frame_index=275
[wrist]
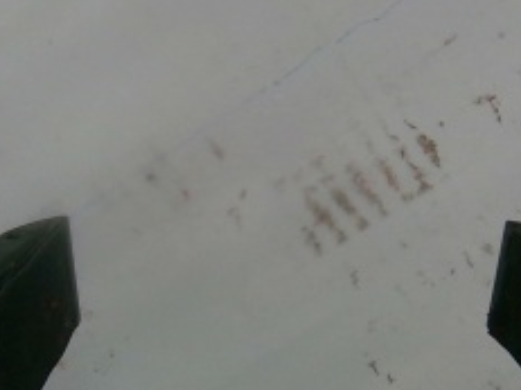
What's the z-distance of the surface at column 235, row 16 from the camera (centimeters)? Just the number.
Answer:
20.1
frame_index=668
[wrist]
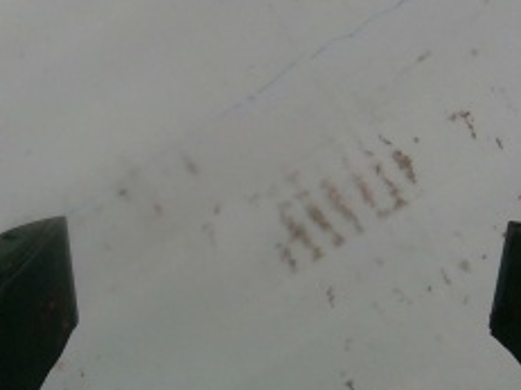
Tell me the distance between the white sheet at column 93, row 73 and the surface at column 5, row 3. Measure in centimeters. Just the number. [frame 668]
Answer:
4.3
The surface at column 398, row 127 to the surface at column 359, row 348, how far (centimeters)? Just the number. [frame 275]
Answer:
10.0
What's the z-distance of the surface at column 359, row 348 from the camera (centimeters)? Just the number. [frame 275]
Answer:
22.4
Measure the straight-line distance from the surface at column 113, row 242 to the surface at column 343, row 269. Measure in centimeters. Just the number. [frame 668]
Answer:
9.9
